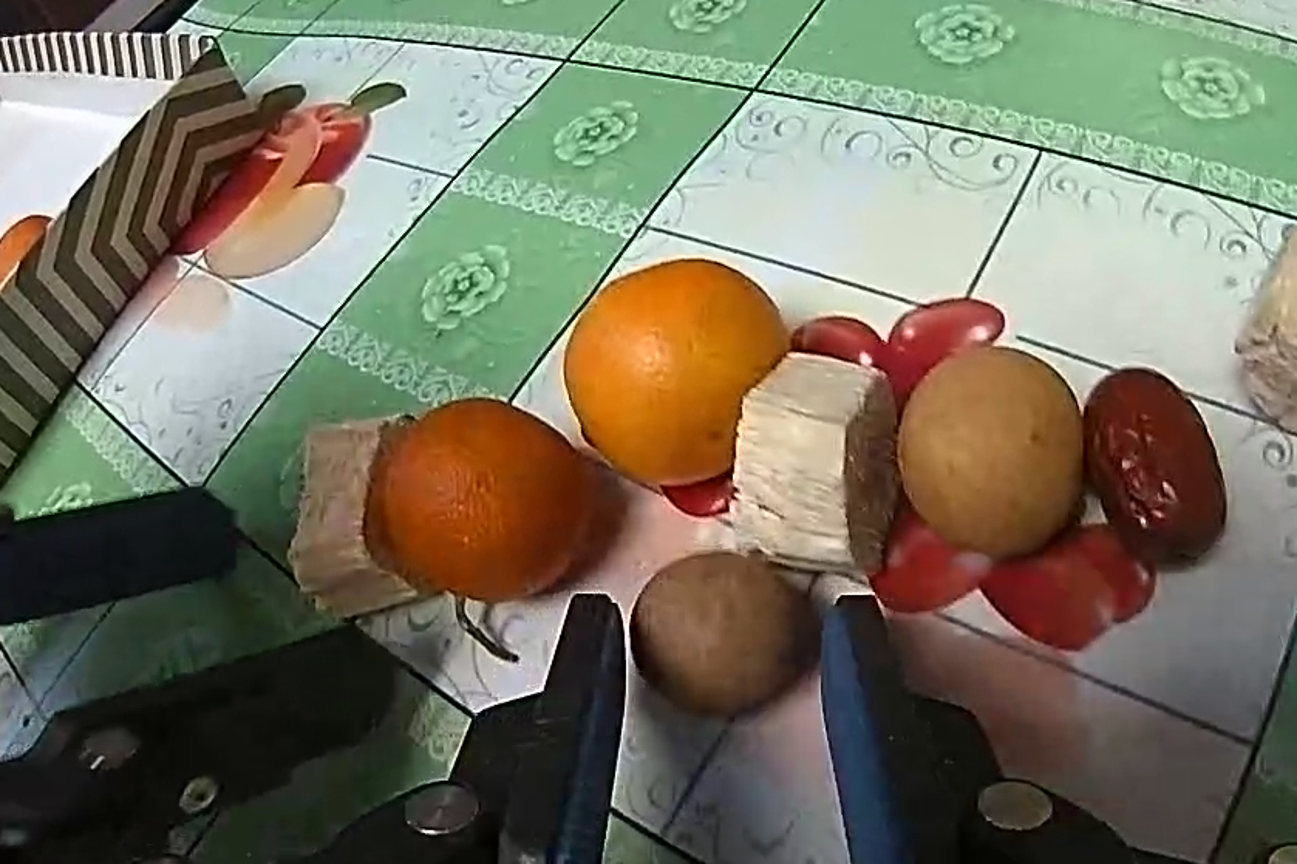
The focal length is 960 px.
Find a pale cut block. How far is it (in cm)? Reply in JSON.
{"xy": [813, 462], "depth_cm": 11.9}
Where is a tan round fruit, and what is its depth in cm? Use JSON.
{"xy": [993, 421], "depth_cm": 11.7}
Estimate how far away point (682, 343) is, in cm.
13.2
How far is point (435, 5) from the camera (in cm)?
28.1
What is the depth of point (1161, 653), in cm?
11.6
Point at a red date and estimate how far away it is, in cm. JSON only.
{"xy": [1147, 449], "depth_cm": 11.5}
